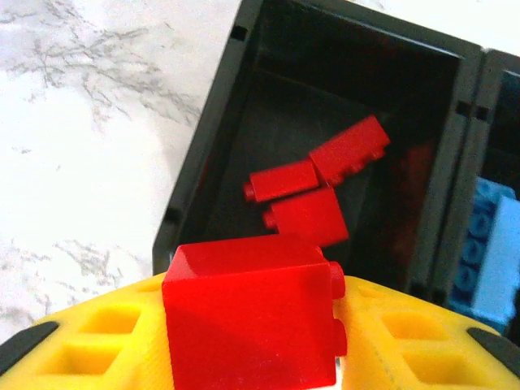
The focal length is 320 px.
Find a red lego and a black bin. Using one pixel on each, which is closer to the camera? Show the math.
Red lego: pixel (252, 324), depth ≈ 7.0 cm
Black bin: pixel (307, 68), depth ≈ 20.5 cm
Comparison: 7.0 < 20.5
Closer to the camera: red lego
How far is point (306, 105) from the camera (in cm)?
22.5
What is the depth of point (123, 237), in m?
0.212
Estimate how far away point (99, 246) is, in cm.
21.0
